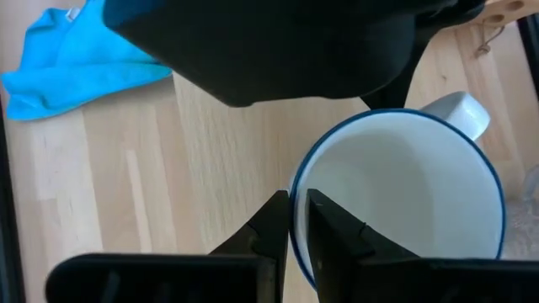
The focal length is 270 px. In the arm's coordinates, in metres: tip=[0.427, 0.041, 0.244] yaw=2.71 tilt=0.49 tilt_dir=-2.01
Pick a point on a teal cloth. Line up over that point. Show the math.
Teal cloth: at (82, 64)
Where the gripper would land: (280, 195)
Offset right in the picture: about -0.236 m
Offset up in the picture: about 0.154 m
Picture right, in the arm's axes = (cos(yaw), sin(yaw)) = (cos(2.71), sin(2.71)) = (-0.908, 0.418)
Picture up, in the arm's axes = (-sin(yaw), cos(yaw)) = (-0.418, -0.908)
Move = offset right * picture right + offset up * picture up = -0.236 * (-0.908, 0.418) + 0.154 * (-0.418, -0.908) = (0.150, -0.238) m
New position = tip + move = (0.427, 0.041) + (0.150, -0.238) = (0.577, -0.197) m
Length of the move = sqrt(0.150^2 + (-0.238)^2) = 0.281 m
Lined up before the move (within 0.02 m)? 0.281 >= 0.02, so no
